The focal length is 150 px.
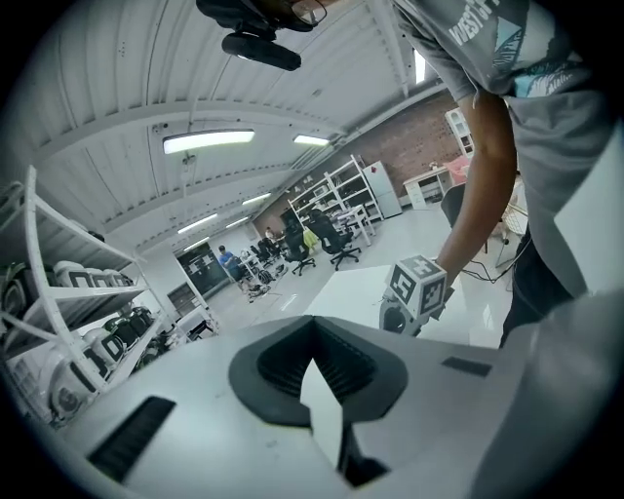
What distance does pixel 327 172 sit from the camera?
14.818 feet

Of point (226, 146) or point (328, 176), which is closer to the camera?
point (226, 146)

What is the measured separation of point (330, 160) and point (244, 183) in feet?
9.004

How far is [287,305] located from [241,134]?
2.633m

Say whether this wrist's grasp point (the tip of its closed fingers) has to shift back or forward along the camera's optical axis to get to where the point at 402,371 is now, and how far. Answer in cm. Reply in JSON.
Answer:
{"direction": "back", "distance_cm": 6.4}

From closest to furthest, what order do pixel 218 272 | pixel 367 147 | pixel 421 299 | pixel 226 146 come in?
pixel 421 299 → pixel 226 146 → pixel 367 147 → pixel 218 272

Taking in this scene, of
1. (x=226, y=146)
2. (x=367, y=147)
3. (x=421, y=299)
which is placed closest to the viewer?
(x=421, y=299)

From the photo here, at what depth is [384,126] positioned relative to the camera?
3004 mm

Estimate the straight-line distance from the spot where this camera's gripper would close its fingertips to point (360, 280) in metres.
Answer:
0.578

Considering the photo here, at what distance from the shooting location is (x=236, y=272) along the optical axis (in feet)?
13.268

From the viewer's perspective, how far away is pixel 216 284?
16.115 ft

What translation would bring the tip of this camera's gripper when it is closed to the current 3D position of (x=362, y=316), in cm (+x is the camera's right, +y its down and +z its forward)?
(15.9, 17.7, 33.3)

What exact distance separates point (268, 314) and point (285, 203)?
4.408 m

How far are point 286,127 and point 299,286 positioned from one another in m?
2.933

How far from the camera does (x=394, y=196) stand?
11.255 feet

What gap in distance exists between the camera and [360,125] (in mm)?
3148

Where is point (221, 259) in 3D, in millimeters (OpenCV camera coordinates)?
(-2650, 397, 3953)

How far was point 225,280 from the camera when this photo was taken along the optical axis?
201.29 inches

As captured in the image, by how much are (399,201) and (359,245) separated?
2.062m

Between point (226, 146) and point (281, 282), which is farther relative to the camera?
point (281, 282)

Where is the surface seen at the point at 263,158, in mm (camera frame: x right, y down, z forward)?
(-1149, -2124, 3146)

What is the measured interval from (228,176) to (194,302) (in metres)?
4.288

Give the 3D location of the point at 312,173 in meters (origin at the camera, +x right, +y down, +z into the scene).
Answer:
(0.035, -2.553, 4.867)

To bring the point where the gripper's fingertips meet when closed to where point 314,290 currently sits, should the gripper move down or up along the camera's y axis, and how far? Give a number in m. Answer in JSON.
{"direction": "down", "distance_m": 0.684}

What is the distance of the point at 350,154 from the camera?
388.2cm

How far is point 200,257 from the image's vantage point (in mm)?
4740
